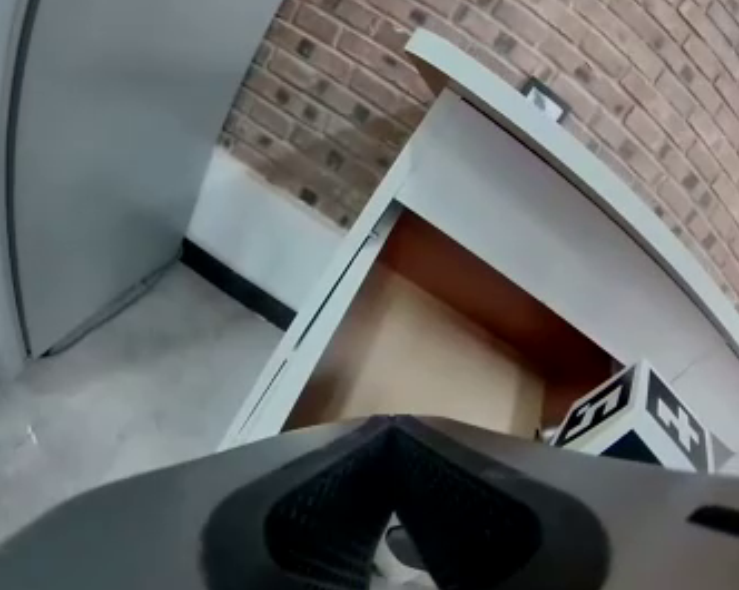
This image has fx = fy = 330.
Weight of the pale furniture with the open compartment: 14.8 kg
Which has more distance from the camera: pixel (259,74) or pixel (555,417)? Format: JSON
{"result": "pixel (259,74)"}
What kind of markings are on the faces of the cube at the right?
It has bold black-and-white blocky markers, like printed tags.
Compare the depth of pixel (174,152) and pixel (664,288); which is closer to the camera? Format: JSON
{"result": "pixel (664,288)"}
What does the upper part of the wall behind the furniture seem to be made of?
Brick
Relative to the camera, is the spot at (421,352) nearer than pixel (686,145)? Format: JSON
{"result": true}
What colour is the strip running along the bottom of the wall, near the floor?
Black
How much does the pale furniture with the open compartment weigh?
The pale furniture weighs 14.8 kg.
